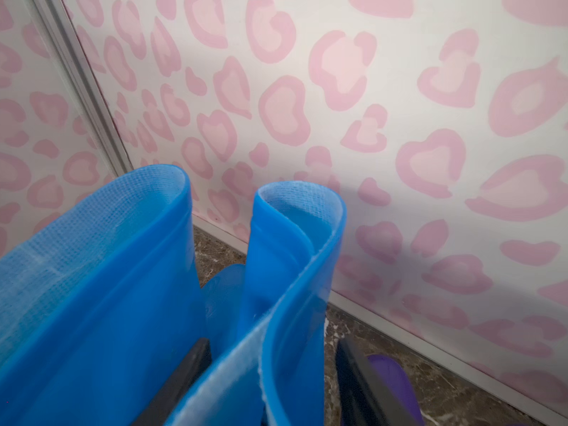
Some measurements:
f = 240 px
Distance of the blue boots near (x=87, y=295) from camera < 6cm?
No.
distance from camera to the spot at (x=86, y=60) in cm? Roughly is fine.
40cm.
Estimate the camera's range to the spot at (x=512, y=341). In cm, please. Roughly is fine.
30cm.
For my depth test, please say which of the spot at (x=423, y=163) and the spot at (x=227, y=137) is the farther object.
The spot at (x=227, y=137).
